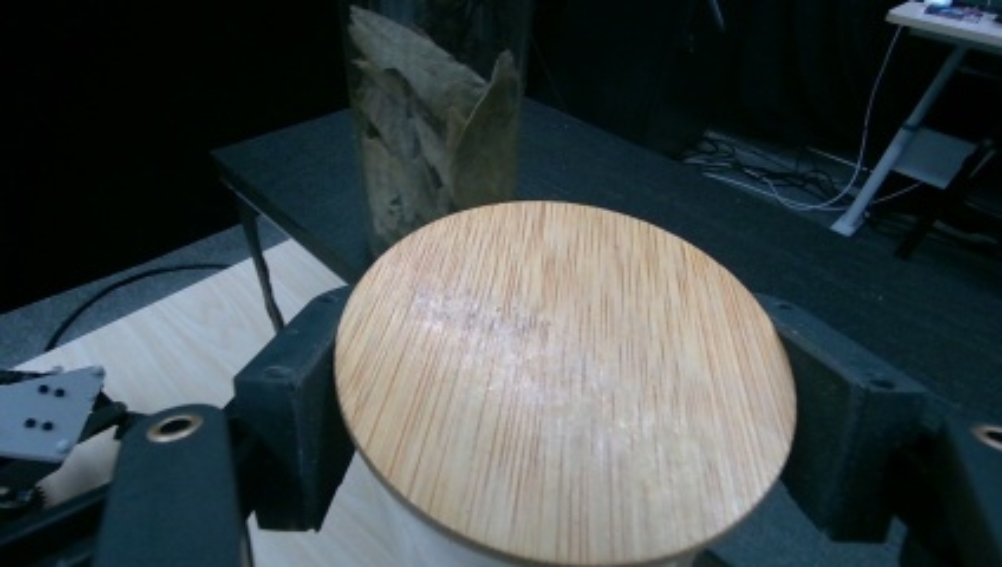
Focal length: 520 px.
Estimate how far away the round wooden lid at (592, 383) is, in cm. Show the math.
Real size ≈ 6.4 cm
Opposite edges: (336, 383), (792, 383)
Size in the image = 792 − 336 = 456 px
Distance from the camera = focal length × real size / size in the image = 520 × 6.4 / 456 = 7.3 cm
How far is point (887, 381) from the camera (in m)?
0.066
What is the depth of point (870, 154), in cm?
179.6
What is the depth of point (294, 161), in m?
0.278
